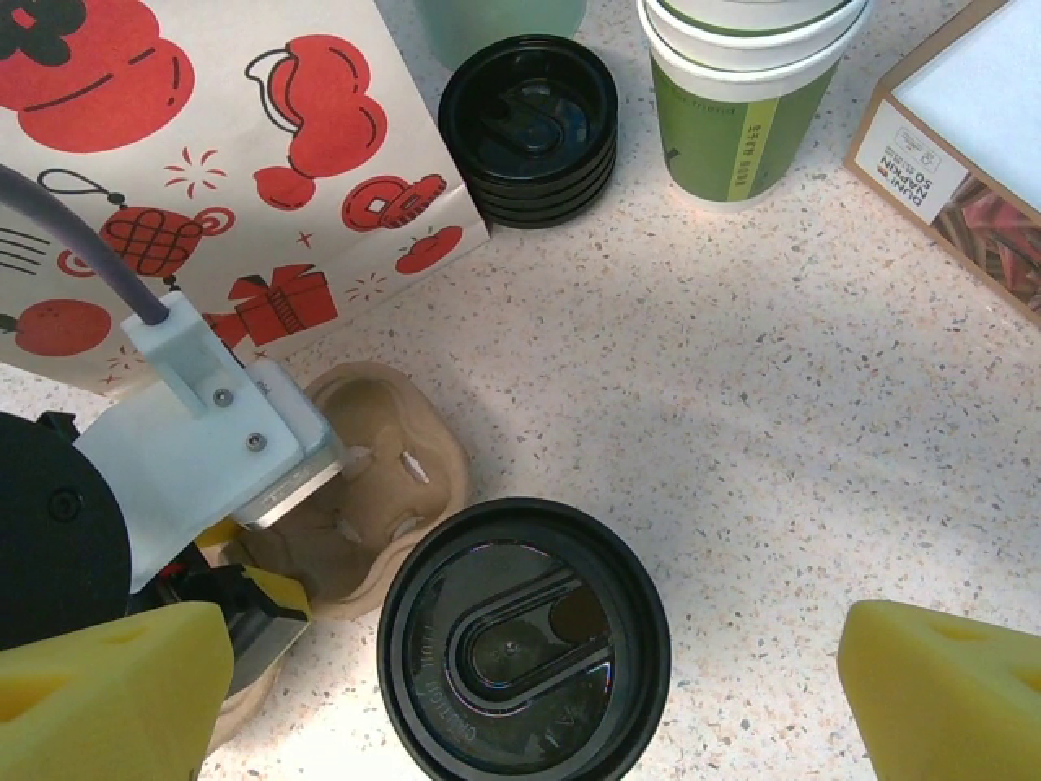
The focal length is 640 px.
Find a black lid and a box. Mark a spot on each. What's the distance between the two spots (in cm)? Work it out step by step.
Black lid: at (526, 630), depth ≈ 18.1 cm
Box: at (945, 145), depth ≈ 26.5 cm
Gap across the image ≈ 24.7 cm
Depth gap = 26.5 − 18.1 = 8.4 cm
Distance = √(gap across the image² + depth gap²) = √(24.7² + 8.4²) = 26.1 cm
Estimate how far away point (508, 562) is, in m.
0.187
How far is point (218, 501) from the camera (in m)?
0.186
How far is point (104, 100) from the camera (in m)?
0.198
